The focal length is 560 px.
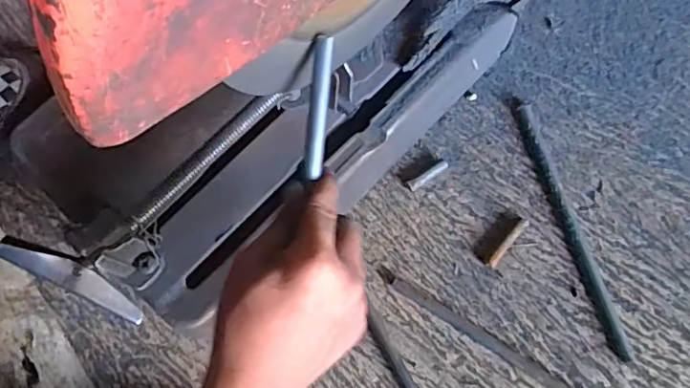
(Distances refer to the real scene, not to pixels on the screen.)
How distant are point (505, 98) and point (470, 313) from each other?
223 millimetres

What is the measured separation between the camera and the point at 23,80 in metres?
0.547

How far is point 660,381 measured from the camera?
503 millimetres

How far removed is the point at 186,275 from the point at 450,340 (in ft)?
0.795

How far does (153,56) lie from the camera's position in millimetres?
207

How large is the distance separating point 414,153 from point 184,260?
24.5 centimetres

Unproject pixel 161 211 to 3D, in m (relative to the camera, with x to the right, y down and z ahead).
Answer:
(-0.150, 0.015, 0.464)

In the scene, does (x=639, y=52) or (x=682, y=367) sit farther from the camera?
(x=639, y=52)

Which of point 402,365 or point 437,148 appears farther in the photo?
point 437,148

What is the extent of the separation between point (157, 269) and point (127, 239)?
42 millimetres

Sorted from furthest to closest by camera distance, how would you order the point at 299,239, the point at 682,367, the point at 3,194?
1. the point at 3,194
2. the point at 682,367
3. the point at 299,239

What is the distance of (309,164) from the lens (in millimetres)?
344

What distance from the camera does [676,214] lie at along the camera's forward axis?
54.5 cm

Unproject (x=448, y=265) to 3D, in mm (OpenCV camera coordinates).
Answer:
(98, 68, 536)

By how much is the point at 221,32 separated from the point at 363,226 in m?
0.345

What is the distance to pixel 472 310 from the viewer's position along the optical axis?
523 mm

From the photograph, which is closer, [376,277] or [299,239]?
[299,239]

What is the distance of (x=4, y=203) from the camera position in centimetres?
55.6

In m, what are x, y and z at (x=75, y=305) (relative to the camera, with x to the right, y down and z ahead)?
(-0.253, 0.105, 0.531)

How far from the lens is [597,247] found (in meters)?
0.540

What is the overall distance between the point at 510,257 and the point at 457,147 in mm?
121

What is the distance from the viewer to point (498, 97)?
1.911ft

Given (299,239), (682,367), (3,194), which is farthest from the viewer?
(3,194)
